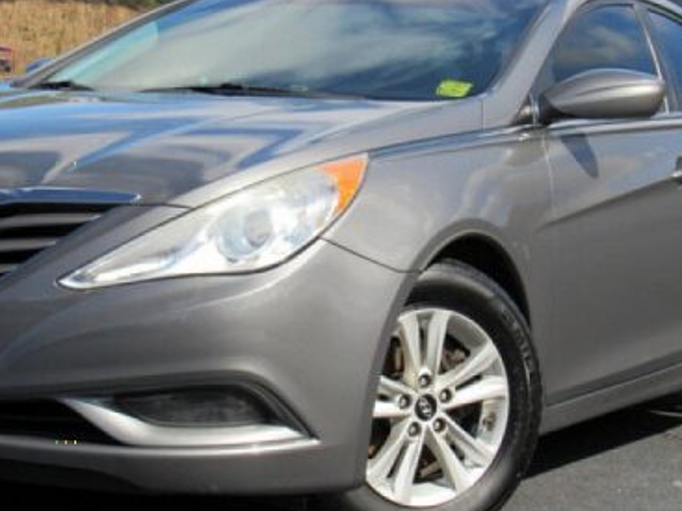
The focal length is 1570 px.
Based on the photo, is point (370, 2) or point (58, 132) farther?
point (370, 2)

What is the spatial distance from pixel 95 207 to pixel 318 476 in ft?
2.63

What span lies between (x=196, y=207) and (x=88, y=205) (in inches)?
9.7

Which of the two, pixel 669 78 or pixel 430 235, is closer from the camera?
pixel 430 235

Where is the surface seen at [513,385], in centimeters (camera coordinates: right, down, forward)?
(45, 34, 410)

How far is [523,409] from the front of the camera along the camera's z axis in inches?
162

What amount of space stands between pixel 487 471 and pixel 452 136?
87 cm

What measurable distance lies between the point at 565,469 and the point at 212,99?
1.65 meters

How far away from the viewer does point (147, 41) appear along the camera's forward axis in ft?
17.0

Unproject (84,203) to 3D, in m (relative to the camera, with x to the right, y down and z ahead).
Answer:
(-0.58, -0.12, 3.54)

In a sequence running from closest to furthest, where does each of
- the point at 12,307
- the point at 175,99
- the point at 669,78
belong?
1. the point at 12,307
2. the point at 175,99
3. the point at 669,78

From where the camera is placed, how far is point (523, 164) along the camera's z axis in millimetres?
4321

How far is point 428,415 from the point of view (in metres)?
3.94

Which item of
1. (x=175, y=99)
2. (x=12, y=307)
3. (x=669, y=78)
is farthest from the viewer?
(x=669, y=78)

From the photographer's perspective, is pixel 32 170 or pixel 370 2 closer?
pixel 32 170

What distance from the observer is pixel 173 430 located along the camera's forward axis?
351cm

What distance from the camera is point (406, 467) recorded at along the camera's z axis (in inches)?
152

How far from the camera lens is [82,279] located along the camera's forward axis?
3.44 m

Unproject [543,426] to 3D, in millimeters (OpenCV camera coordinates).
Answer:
(565, 477, 4411)

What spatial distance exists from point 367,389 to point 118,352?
1.99ft

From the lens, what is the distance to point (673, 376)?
5.13 m

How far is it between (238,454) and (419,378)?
23.0 inches

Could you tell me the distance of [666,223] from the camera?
496cm
